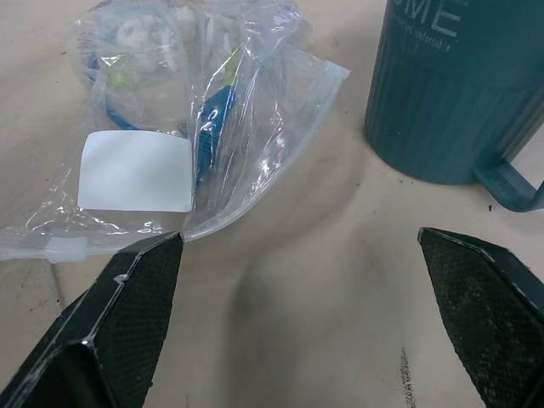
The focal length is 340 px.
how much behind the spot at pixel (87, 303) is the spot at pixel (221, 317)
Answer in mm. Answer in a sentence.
The spot at pixel (221, 317) is 53 mm farther back.
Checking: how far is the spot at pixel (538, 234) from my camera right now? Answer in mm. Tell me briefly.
Around 126 mm.
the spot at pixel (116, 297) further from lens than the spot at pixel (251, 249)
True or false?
False
